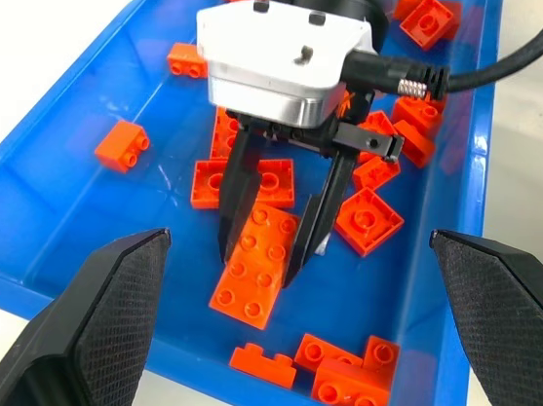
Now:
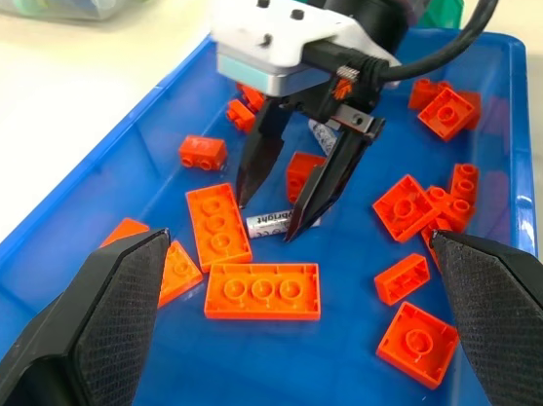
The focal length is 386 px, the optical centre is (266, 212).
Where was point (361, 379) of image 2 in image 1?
[333, 253]
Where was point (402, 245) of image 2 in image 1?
hidden
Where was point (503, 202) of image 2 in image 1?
[466, 99]
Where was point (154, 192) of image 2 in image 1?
[145, 97]
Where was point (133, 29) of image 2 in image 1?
out of view
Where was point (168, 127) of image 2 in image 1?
[156, 32]
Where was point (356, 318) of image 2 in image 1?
hidden
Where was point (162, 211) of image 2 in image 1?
[154, 115]
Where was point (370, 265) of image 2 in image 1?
hidden
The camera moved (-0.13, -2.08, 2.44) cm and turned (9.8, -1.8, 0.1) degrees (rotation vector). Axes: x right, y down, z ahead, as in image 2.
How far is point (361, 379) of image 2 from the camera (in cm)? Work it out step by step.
Match in image 1: (333, 253)
Lens distortion: small
Without the rotation = (333, 253) rotated by (-9.8, 1.8, -0.1) degrees = (348, 322)
Disparity in y = 322 - 379 = -57 px
Pixels from centre = 322 - 212 = 110 px
Depth = (focal length × move down - pixels from centre × move ahead) / disparity = (386 × (-2.08) - 110 × 2.44) / (-57) = (-802.88 - 268.4) / (-57) = -1071.28 / (-57) = 18.8 cm
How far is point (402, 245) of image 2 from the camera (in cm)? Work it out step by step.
Match in image 1: hidden, so can't triangulate
Depth by eye ≈ 22.7 cm
